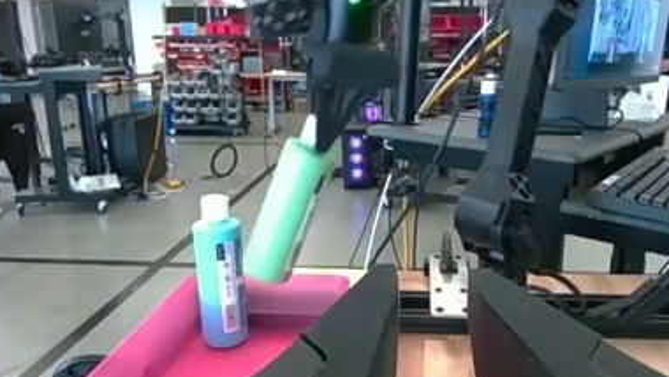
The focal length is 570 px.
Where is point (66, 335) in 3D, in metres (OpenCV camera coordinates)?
(-1.067, 0.589, 2.362)

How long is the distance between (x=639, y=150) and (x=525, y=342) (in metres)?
1.188

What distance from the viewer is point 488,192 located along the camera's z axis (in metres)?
0.600

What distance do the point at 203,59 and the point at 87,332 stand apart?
375.2 cm

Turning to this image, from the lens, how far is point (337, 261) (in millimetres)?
2991

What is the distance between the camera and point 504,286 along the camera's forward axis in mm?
93

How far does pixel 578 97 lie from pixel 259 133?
515.8 cm

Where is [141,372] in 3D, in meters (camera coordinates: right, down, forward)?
(-0.178, 0.172, 0.545)

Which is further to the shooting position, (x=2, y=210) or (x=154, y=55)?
(x=154, y=55)

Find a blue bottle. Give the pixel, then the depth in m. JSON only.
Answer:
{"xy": [219, 277], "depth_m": 0.604}

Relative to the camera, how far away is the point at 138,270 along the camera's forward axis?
296.0cm

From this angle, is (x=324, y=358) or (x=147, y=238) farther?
(x=147, y=238)

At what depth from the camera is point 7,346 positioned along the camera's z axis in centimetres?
230.7

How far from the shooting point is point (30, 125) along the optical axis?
13.022ft

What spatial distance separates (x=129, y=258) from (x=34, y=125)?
4.867 ft

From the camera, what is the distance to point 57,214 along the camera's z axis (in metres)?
3.883

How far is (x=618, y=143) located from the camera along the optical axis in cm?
98.8

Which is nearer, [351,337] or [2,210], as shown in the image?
[351,337]
